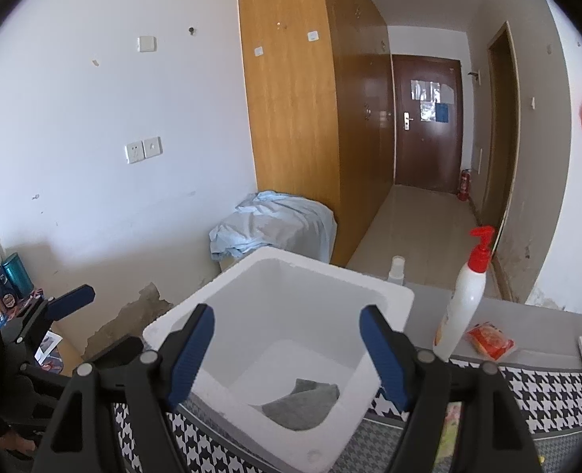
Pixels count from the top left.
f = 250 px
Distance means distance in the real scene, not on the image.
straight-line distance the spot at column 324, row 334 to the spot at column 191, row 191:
44 inches
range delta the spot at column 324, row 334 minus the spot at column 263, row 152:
-48 inches
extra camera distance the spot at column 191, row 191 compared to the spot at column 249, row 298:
36 inches
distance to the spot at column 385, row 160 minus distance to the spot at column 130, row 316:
66 inches
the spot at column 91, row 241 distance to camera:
30 inches
